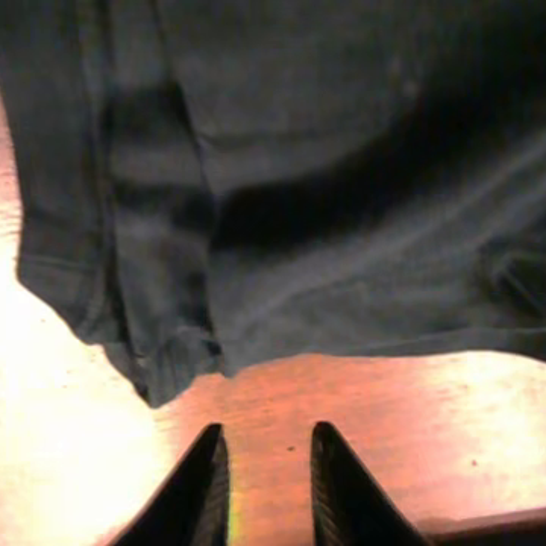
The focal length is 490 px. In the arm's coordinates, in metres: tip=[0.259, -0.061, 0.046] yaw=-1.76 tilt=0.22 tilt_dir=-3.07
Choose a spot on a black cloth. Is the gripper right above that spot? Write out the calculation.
Black cloth: pixel (335, 176)
Where the gripper would land: (262, 310)
Error right in the image ~ 0.019 m
Error up in the image ~ 0.030 m
Image right, in the arm's axes = (cos(yaw), sin(yaw)) = (cos(-1.76), sin(-1.76)) = (-0.188, -0.982)
Image up, in the arm's axes = (-sin(yaw), cos(yaw)) = (0.982, -0.188)
Move = error right * image right + error up * image up = 0.019 * (-0.188, -0.982) + 0.030 * (0.982, -0.188) = (0.026, -0.024) m
New position = tip + move = (0.259, -0.061) + (0.026, -0.024) = (0.285, -0.085) m
Length of the move = sqrt(0.026**2 + (-0.024)**2) = 0.035 m
Lined up (within 0.02 m)? 0.035 >= 0.02, so no
